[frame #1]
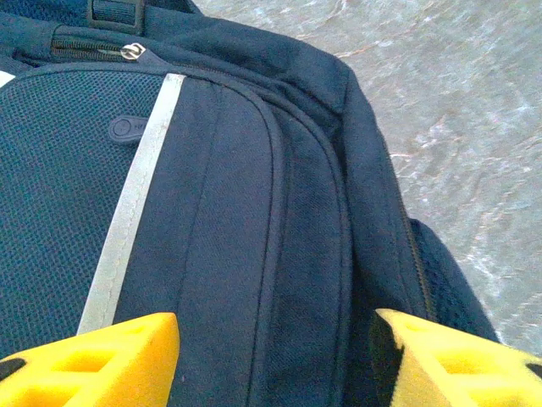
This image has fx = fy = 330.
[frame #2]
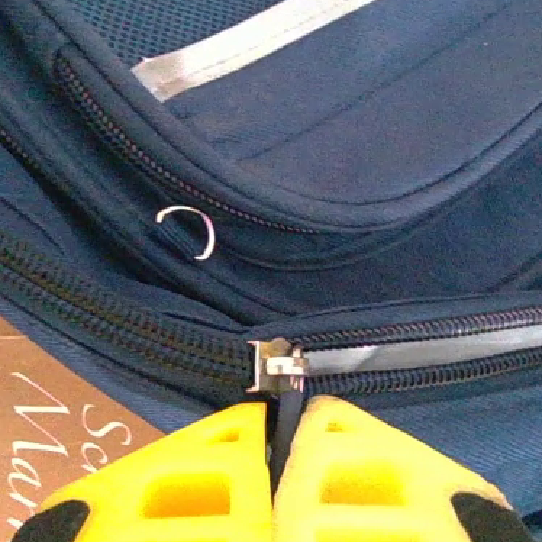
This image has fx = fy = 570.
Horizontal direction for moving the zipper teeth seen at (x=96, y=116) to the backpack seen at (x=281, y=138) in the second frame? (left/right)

right

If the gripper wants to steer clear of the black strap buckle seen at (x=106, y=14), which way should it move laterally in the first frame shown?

right

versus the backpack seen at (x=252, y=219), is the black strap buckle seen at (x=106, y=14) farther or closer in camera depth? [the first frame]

farther

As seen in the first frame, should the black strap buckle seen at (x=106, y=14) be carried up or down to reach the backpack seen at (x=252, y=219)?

down

